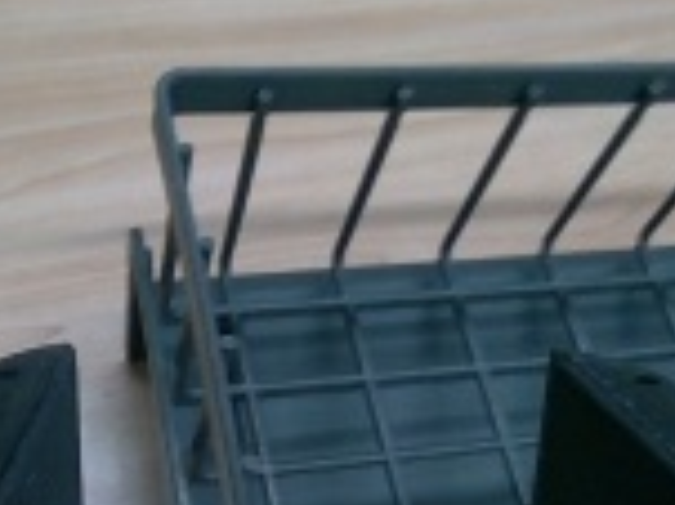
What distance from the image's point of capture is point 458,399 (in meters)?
0.25

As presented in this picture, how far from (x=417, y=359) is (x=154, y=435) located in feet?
0.23

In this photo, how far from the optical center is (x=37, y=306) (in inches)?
10.14

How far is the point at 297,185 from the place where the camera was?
0.30 meters

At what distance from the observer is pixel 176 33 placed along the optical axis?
33.0 centimetres

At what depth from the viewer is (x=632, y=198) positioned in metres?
0.33

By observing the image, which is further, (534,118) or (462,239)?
(534,118)

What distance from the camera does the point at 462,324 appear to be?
257mm

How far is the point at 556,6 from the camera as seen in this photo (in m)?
0.38

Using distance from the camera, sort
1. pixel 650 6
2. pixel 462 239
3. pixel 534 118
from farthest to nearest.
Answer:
pixel 650 6, pixel 534 118, pixel 462 239

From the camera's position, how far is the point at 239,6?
34.4cm

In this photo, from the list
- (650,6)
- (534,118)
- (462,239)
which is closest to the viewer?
(462,239)

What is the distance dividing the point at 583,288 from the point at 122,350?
123 millimetres

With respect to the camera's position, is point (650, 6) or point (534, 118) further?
point (650, 6)

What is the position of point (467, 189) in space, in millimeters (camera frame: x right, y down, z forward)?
(40, -19, 319)

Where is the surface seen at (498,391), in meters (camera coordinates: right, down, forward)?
(0.040, 0.036, 0.251)

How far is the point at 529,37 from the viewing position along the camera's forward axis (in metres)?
0.37

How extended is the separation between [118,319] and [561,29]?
205 millimetres

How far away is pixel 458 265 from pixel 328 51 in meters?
0.11

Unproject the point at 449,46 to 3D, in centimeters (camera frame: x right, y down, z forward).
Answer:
(3.7, -7.1, 35.7)

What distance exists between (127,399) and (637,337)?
138mm

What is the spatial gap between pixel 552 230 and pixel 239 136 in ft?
0.32
